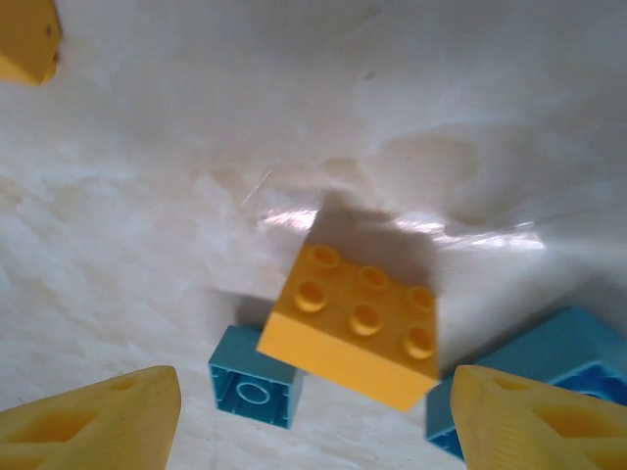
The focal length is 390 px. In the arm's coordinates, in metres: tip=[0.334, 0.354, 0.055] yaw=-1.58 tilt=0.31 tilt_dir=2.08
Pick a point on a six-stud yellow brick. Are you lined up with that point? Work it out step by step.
Six-stud yellow brick: pixel (358, 323)
Going straight down, the gripper lands at: (328, 346)
Error right in the image ≈ 0.006 m
Error up in the image ≈ 0.005 m
Image right, in the arm's axes = (cos(yaw), sin(yaw)) = (cos(-1.58), sin(-1.58)) = (-0.009, -1.000)
Image up, in the arm's axes = (-sin(yaw), cos(yaw)) = (1.000, -0.009)
Move = error right × image right + error up × image up = 0.006 × (-0.009, -1.000) + 0.005 × (1.000, -0.009) = (0.005, -0.006) m
Goal = tip + move = (0.334, 0.354) + (0.005, -0.006) = (0.339, 0.348) m
Distance to move = √(0.005² + (-0.006)²) = 0.008 m
Lined up (within 0.02 m)? 0.008 < 0.02, so yes
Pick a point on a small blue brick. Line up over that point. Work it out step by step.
Small blue brick: pixel (255, 389)
Going straight down, the gripper lands at: (328, 346)
Error right in the image ≈ -0.032 m
Error up in the image ≈ -0.050 m
Image right, in the arm's axes = (cos(yaw), sin(yaw)) = (cos(-1.58), sin(-1.58)) = (-0.009, -1.000)
Image up, in the arm's axes = (-sin(yaw), cos(yaw)) = (1.000, -0.009)
Move = error right × image right + error up × image up = -0.032 × (-0.009, -1.000) + (-0.050) × (1.000, -0.009) = (-0.050, 0.032) m
Goal = tip + move = (0.334, 0.354) + (-0.050, 0.032) = (0.284, 0.386) m
Distance to move = √((-0.050)² + 0.032²) = 0.059 m
Already lined up (within 0.02 m)? 0.059 ≥ 0.02, so no
